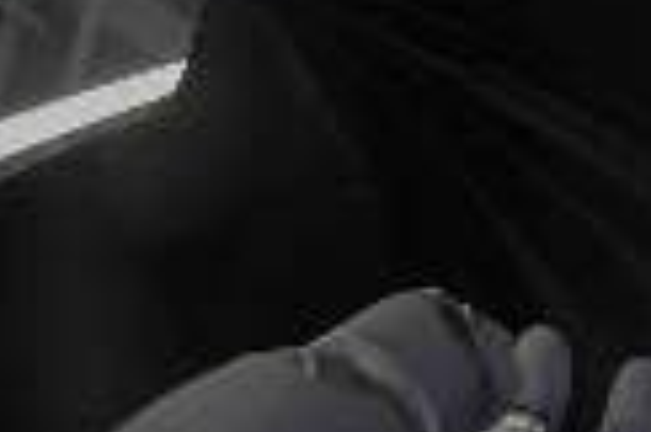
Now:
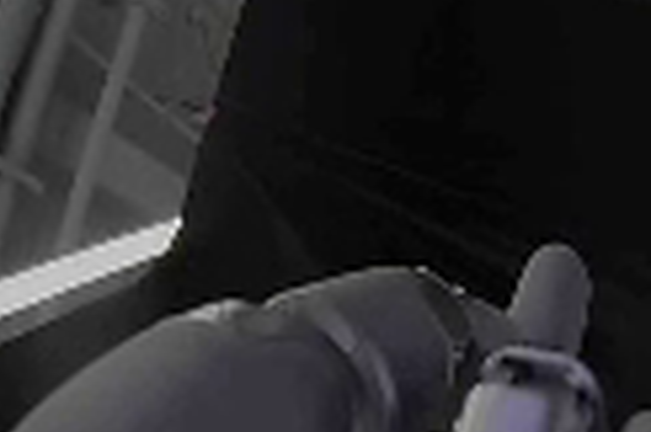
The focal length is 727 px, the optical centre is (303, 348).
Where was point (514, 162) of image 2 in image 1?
[532, 4]
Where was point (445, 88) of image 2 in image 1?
out of view
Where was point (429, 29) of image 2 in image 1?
out of view
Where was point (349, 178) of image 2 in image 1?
[363, 13]
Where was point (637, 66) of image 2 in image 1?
out of view
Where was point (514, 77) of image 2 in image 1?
out of view
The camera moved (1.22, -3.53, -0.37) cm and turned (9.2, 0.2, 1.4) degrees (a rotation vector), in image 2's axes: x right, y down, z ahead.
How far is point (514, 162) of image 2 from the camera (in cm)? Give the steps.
In image 1: (532, 4)
Lens distortion: too large to triangulate
Depth ≈ 140.2 cm
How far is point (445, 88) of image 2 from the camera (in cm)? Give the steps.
In image 1: out of view, so can't triangulate
Depth ≈ 148.8 cm
